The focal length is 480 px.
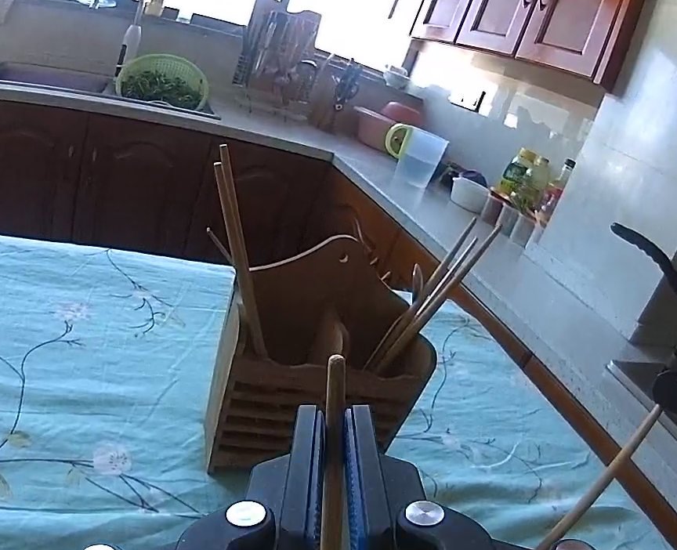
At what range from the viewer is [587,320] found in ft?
2.791

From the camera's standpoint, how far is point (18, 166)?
1.084 meters

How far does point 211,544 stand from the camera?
6.4 centimetres

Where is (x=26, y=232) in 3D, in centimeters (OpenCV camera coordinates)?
(-89.9, -13.3, 118.0)

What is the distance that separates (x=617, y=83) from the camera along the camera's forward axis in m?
0.924

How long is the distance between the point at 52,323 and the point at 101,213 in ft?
3.125

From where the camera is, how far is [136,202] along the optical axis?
1281 millimetres

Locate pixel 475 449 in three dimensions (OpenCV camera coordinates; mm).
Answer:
(147, 185, 478)

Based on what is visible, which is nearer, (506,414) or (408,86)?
(506,414)

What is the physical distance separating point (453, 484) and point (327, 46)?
194.3cm

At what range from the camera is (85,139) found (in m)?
1.133

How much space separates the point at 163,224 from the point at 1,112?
1.927 ft

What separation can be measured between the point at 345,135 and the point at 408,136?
460 millimetres

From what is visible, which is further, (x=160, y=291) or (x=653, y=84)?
(x=653, y=84)

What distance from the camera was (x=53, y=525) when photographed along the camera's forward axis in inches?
9.49

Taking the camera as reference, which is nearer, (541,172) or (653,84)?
(653,84)

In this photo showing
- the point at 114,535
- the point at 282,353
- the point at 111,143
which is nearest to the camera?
the point at 114,535

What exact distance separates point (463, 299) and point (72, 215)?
1.069m

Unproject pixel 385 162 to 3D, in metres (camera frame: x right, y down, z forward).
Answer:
(0.154, -0.366, 1.539)

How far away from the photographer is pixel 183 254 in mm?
1419

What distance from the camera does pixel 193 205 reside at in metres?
1.352

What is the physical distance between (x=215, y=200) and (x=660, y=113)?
118.9 cm

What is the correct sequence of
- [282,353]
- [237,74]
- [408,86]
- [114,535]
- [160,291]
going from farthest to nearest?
[408,86]
[237,74]
[160,291]
[282,353]
[114,535]
